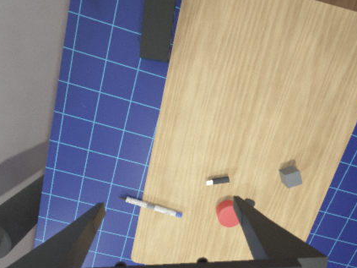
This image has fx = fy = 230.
**Question:** Check which of the box at pixel (x=157, y=18) and the cube at pixel (x=290, y=177) is farther from the camera.
**Answer:** The cube.

**Question:** Please verify whether the lens is less than 100cm from pixel (x=171, y=177). Yes or no?
**Answer:** Yes.

**Question:** Need depth of pixel (x=83, y=106) from the camera. (Unit: cm) No need to be exact.
**Answer:** 42cm.

**Question:** Camera-to-plug at pixel (x=218, y=180) range, in cm? No need to be exact.
**Answer:** 44cm.

